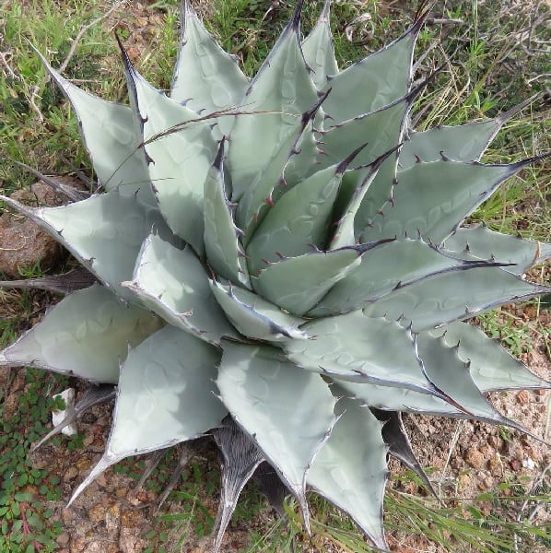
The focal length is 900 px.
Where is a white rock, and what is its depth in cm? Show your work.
Location: (62, 414)
Endpoints: (64, 433), (67, 388)
Size in the image = √((67 - 64)² + (433 - 388)²) = 45 px
Actual size ≈ 5.3 cm
Depth = focal length × actual size / size in the image = 900 × 5.3 / 45 = 106.0 cm
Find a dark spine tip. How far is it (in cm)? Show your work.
Location: (314, 109)
Endpoints: (302, 124), (330, 88)
Size in the image = √((330 - 302)² + (124 - 88)²) = 46 px
Actual size ≈ 4.0 cm
Depth = focal length × actual size / size in the image = 900 × 4.0 / 46 = 78.3 cm
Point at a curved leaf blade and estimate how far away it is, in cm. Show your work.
Location: (277, 409)
Endpoints: (233, 343), (307, 525)
Size in the image = √((307 - 233)² + (525 - 343)²) = 196 px
Actual size ≈ 19.1 cm
Depth = focal length × actual size / size in the image = 900 × 19.1 / 196 = 87.7 cm
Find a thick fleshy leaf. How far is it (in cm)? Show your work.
Location: (174, 156)
Endpoints: (123, 51), (202, 253)
Size in the image = √((202 - 123)² + (253 - 51)²) = 217 px
Actual size ≈ 22.1 cm
Depth = focal length × actual size / size in the image = 900 × 22.1 / 217 = 91.7 cm
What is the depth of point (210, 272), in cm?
94.1
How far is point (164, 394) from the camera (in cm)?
87.9
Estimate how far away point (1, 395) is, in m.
1.087
